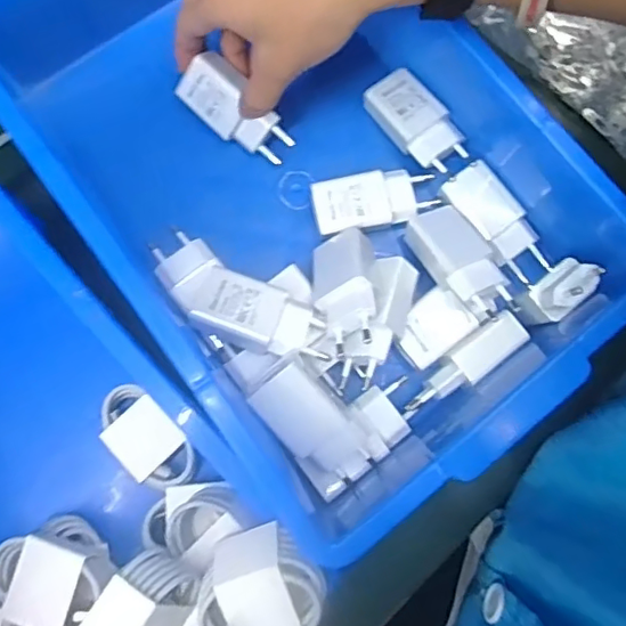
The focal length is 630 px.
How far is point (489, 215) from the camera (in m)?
0.408
